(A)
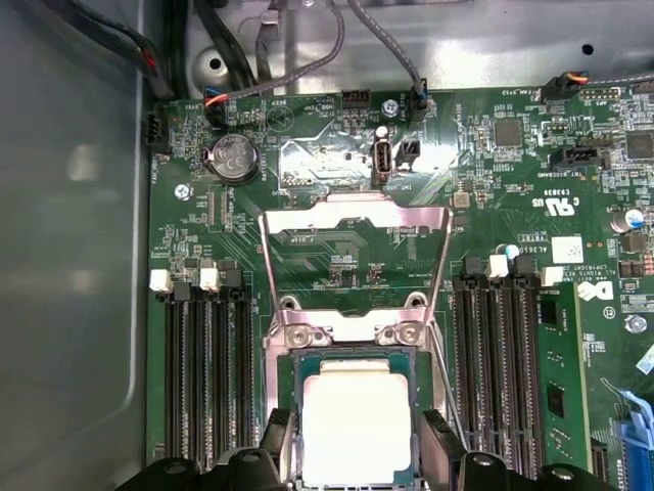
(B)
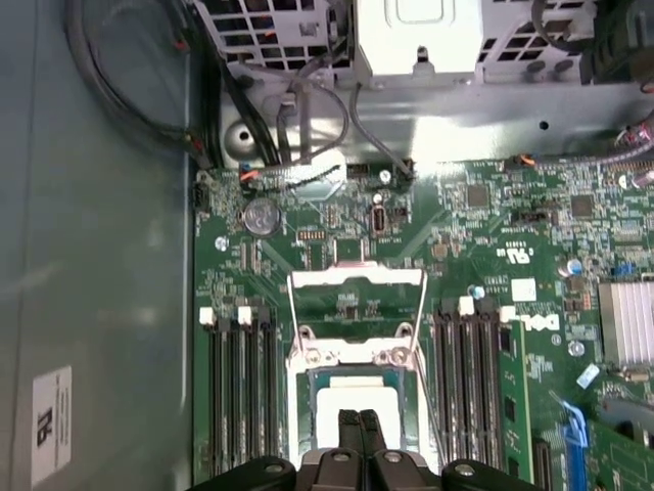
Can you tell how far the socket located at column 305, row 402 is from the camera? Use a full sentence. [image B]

The z-distance from the camera to the socket located at column 305, row 402 is 22 cm.

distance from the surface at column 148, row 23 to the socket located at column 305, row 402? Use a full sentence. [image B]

The estimated distance from the socket located at column 305, row 402 to the surface at column 148, row 23 is 21 cm.

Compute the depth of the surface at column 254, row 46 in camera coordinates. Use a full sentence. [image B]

The photo places the surface at column 254, row 46 at a depth of 22 cm.

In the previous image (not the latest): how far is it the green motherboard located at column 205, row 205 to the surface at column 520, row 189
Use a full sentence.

Measured point to point, the green motherboard located at column 205, row 205 and the surface at column 520, row 189 are 14 cm apart.

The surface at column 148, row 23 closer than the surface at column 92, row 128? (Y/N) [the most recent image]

N

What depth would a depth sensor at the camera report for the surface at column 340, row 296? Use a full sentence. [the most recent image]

The camera is separated from the surface at column 340, row 296 by 23 cm.

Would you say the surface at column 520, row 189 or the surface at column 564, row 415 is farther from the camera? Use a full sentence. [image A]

Between the surface at column 520, row 189 and the surface at column 564, row 415, the more distant from the lens is the surface at column 520, row 189.

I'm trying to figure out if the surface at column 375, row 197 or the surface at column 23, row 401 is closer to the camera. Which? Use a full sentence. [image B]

Between the surface at column 23, row 401 and the surface at column 375, row 197, the nearer to the camera turns out to be the surface at column 23, row 401.

